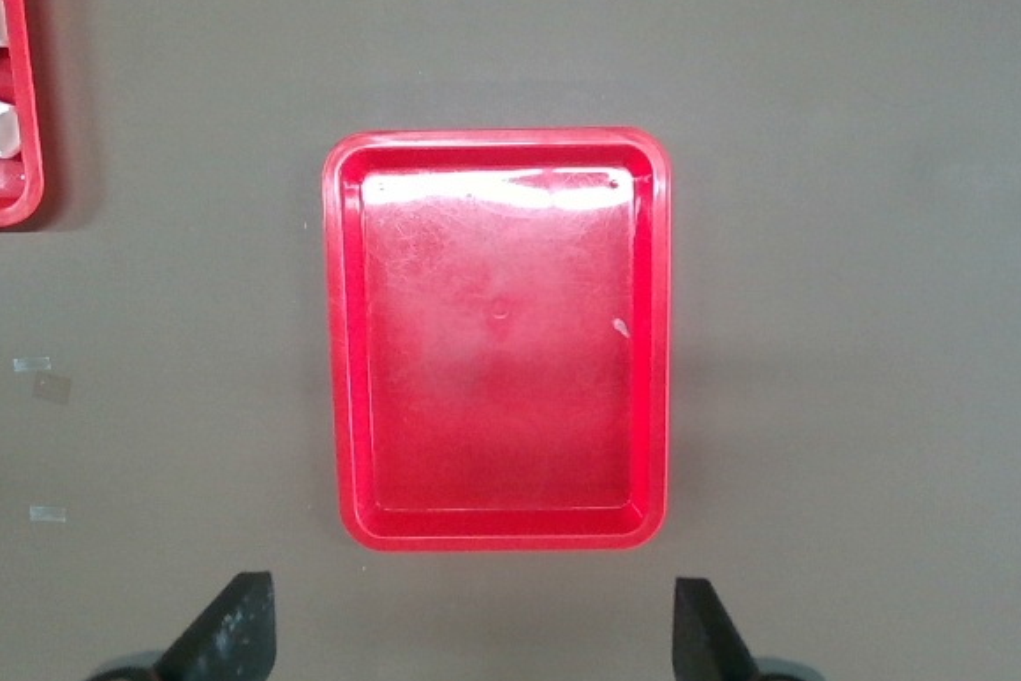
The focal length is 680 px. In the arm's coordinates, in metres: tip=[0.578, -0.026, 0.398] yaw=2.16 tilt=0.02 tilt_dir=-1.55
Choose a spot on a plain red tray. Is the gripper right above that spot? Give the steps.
Plain red tray: at (497, 359)
Spot straight below the gripper: (516, 365)
Error right in the picture ≈ -0.016 m
Error up in the picture ≈ 0.006 m
Picture right, in the arm's axes = (cos(yaw), sin(yaw)) = (cos(2.16), sin(2.16)) = (-0.556, 0.831)
Picture up, in the arm's axes = (-sin(yaw), cos(yaw)) = (-0.831, -0.556)
Move = error right × picture right + error up × picture up = -0.016 × (-0.556, 0.831) + 0.006 × (-0.831, -0.556) = (0.004, -0.017) m
Goal = tip + move = (0.578, -0.026) + (0.004, -0.017) = (0.582, -0.043) m
Distance to move = √(0.004² + (-0.017)²) = 0.017 m
Lined up (within 0.02 m)? 0.017 < 0.02, so yes
